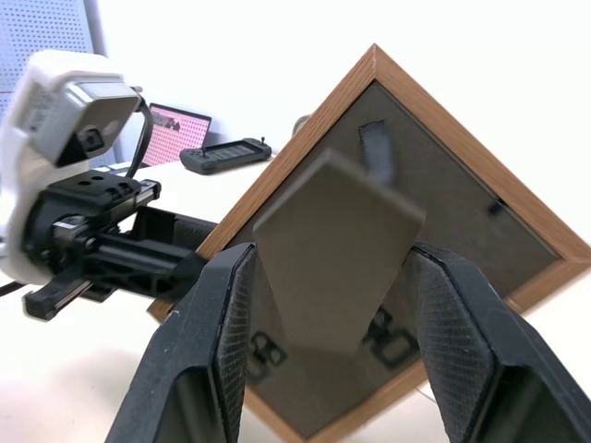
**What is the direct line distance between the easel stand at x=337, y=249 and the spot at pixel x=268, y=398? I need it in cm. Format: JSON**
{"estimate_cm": 12.9}

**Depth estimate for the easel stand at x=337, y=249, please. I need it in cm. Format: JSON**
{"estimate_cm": 10.1}

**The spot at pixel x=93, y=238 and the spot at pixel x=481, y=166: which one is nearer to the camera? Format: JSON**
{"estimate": "spot at pixel x=481, y=166"}

